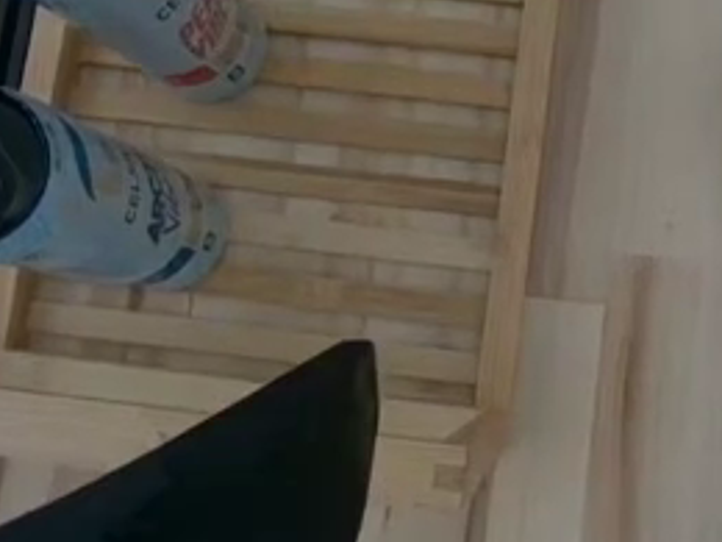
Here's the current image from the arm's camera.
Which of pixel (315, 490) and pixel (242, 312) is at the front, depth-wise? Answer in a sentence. Of pixel (315, 490) and pixel (242, 312), the camera is closer to pixel (315, 490).
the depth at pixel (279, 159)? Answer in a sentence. The distance between the lens and pixel (279, 159) is 18.2 inches.
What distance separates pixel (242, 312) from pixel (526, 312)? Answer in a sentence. Pixel (526, 312) lies at a distance from pixel (242, 312) of about 5.4 inches.
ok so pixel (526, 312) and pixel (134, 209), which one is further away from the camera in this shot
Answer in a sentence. Ranking pixel (526, 312) and pixel (134, 209) by depth, the farther comes out as pixel (526, 312).
